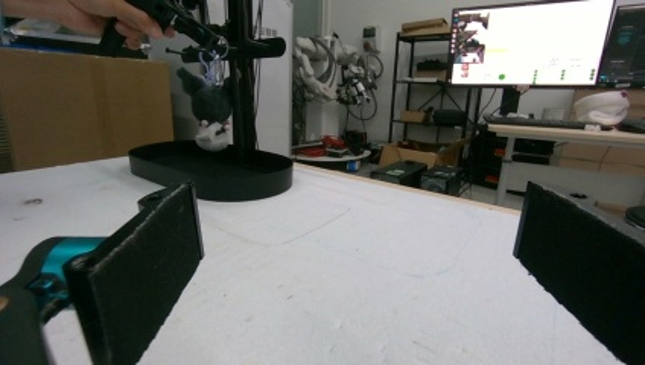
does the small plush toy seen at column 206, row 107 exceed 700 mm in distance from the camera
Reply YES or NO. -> NO
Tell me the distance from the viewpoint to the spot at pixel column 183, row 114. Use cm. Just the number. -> 226.6
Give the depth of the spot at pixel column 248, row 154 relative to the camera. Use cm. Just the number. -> 55.6
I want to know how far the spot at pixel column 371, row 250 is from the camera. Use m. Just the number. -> 0.292
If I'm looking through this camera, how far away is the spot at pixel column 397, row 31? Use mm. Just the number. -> 3201
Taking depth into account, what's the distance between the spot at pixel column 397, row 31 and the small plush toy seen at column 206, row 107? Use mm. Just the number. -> 3149
